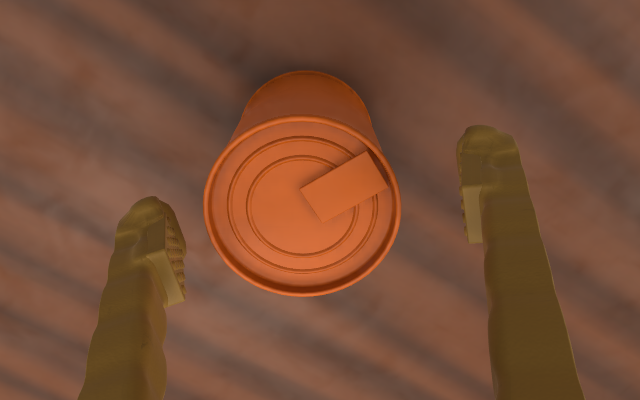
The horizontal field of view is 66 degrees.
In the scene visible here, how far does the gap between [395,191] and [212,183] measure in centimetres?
5.6

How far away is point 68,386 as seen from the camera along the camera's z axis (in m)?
0.290

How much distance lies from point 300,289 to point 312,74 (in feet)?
0.316

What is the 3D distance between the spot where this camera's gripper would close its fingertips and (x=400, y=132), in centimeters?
7.6

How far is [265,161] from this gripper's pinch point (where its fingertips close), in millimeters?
29

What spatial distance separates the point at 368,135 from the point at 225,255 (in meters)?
0.060

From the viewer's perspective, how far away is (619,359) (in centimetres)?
28.7

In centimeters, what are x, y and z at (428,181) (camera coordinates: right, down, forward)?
(5.3, -0.9, 24.1)

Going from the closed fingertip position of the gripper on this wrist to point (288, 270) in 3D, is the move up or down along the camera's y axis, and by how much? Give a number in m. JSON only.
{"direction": "down", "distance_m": 0.026}

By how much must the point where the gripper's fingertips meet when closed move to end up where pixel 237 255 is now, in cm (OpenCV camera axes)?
(-2.6, 2.1, -1.0)

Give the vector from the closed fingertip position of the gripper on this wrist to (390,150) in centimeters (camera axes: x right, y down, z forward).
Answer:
(3.5, -2.1, 6.1)

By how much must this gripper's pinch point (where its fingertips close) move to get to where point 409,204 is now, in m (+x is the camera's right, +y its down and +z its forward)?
(0.046, 0.004, 0.073)

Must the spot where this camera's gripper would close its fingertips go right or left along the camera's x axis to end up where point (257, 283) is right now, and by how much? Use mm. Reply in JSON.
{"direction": "left", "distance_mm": 19}

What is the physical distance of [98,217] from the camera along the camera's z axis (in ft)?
0.810

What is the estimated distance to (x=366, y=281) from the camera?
264 millimetres

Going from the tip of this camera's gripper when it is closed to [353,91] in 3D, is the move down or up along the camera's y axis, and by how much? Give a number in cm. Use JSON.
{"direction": "up", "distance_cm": 4.6}

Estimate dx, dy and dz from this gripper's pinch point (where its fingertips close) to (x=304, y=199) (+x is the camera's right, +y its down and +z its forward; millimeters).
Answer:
(-3, 2, -17)

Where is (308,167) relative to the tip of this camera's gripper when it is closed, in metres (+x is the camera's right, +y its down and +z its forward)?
(-0.002, -0.008, -0.022)

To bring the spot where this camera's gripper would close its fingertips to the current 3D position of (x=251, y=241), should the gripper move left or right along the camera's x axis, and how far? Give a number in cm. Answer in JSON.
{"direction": "left", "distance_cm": 2.1}

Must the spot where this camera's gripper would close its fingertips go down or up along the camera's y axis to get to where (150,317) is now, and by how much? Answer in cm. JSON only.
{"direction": "down", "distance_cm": 3.0}
